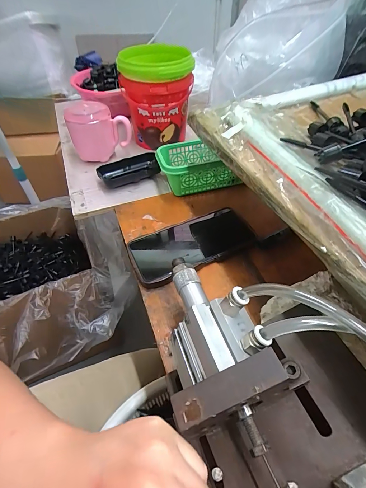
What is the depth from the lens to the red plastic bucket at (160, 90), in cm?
52.7
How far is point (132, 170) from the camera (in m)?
0.464
